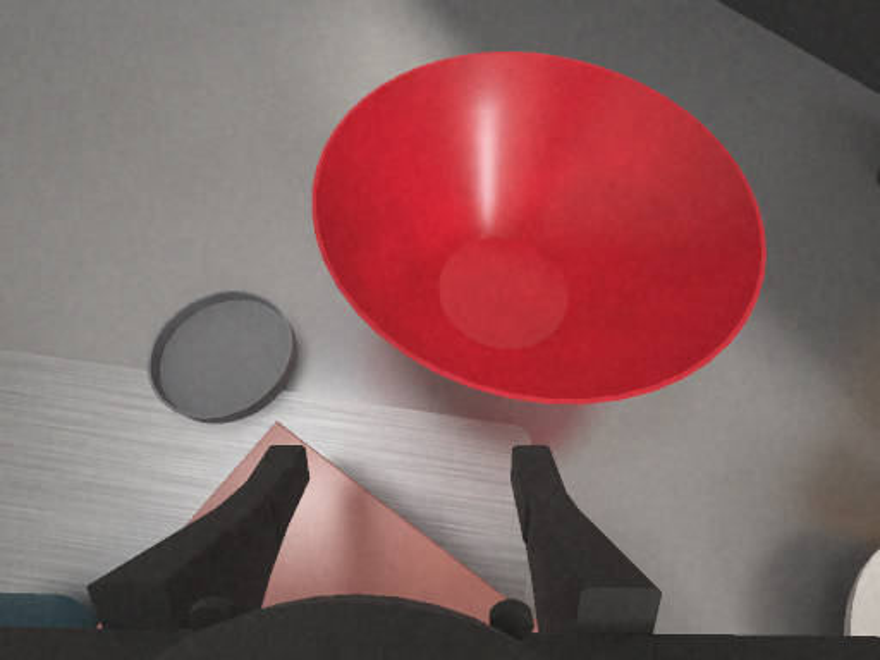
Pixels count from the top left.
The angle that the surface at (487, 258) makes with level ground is 0 degrees.
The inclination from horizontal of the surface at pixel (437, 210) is 53 degrees.
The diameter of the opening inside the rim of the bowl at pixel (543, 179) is 19.9 cm.
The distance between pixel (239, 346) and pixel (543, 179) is 21.4 cm.
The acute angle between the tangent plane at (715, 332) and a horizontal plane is 67 degrees.
